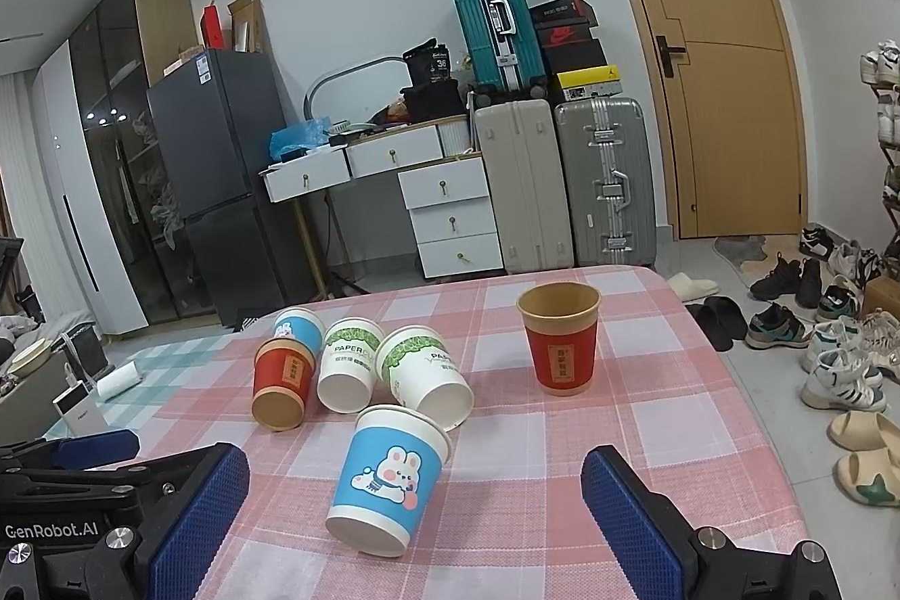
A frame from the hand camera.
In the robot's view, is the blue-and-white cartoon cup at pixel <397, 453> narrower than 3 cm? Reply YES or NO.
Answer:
NO
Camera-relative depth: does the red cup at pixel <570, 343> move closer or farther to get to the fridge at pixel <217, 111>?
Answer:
farther
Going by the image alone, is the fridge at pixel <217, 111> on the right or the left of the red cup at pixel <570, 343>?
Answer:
left
